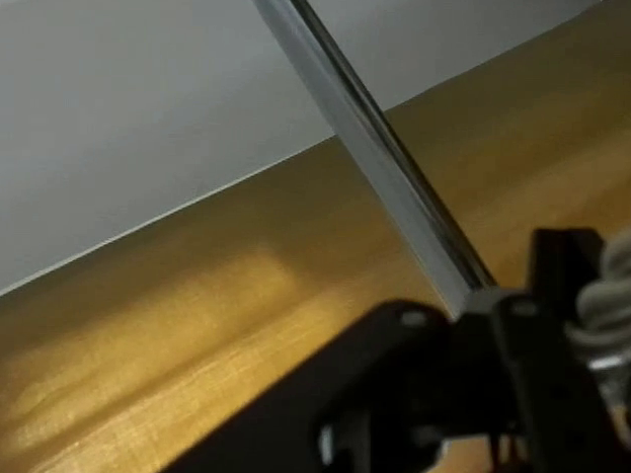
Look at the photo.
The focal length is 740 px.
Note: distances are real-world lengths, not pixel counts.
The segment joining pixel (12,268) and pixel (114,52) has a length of 0.52 m.
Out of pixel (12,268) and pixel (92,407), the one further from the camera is pixel (12,268).
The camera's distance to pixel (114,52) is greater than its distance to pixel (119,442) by 0.59 m.
